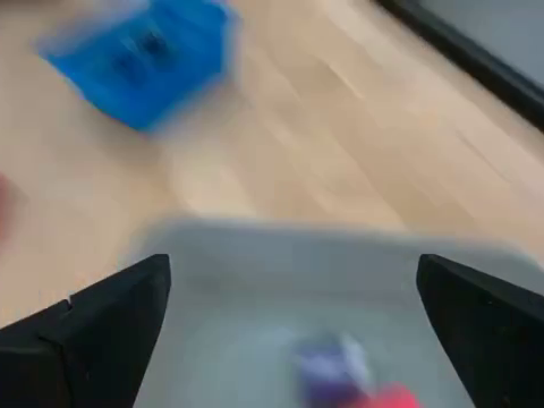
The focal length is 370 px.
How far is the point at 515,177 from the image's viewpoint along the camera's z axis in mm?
290

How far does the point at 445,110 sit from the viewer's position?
33.7 centimetres

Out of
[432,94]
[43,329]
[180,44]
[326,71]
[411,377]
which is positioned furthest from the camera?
[180,44]

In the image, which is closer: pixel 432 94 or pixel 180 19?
pixel 432 94

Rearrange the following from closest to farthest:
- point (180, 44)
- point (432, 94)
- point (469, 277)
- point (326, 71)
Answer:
point (469, 277)
point (432, 94)
point (326, 71)
point (180, 44)

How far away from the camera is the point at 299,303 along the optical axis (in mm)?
236

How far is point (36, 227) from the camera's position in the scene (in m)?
0.281

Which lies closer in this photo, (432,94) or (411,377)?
(411,377)

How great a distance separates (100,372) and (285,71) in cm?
35.8

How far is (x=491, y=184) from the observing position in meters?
0.287

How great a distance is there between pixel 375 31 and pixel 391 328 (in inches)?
13.15

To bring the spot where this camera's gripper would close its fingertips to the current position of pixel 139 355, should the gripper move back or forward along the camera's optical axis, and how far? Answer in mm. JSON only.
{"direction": "back", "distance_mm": 24}

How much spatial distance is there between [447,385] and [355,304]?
6.5 centimetres

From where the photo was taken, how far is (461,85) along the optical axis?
0.356 meters

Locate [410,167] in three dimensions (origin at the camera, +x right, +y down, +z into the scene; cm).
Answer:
(11.1, -3.0, 30.0)

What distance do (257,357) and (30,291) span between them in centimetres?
16.7

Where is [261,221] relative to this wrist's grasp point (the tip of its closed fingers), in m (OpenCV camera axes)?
(-0.015, -0.006, 0.166)

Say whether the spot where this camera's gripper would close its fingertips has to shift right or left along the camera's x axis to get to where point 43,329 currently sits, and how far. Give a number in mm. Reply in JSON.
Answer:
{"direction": "left", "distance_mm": 46}

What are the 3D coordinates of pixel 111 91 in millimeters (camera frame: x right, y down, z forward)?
(-127, -89, 285)

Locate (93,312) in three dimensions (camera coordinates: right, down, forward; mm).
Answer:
(-34, 20, 68)

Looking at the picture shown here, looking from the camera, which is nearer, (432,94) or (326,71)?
(432,94)

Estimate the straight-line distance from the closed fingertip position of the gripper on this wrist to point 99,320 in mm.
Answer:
57

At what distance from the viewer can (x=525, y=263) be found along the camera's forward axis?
0.167 metres

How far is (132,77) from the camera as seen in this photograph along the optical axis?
0.364 meters

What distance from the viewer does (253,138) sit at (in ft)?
1.072

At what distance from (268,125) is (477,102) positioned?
7.59 inches

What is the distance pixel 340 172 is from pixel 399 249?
12.6 cm
